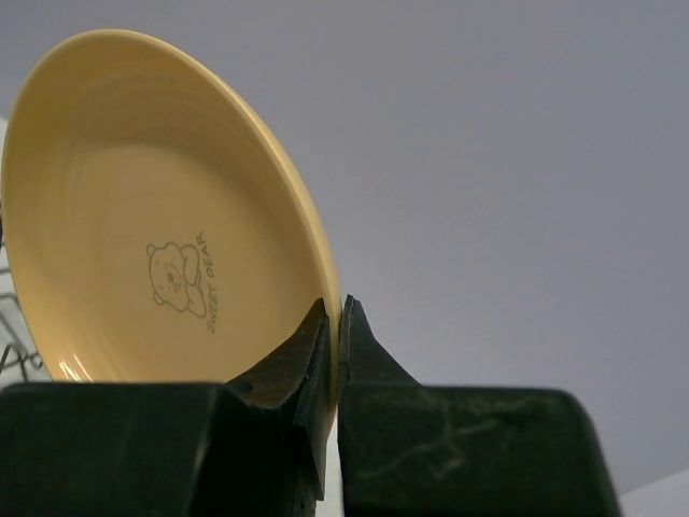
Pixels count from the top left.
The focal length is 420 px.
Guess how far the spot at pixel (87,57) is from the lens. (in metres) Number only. 0.159
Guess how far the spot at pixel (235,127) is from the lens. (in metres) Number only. 0.149
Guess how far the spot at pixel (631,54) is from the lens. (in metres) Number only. 0.360
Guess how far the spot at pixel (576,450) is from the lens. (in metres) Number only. 0.031
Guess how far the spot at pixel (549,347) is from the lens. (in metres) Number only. 0.536
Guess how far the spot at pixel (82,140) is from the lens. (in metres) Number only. 0.192
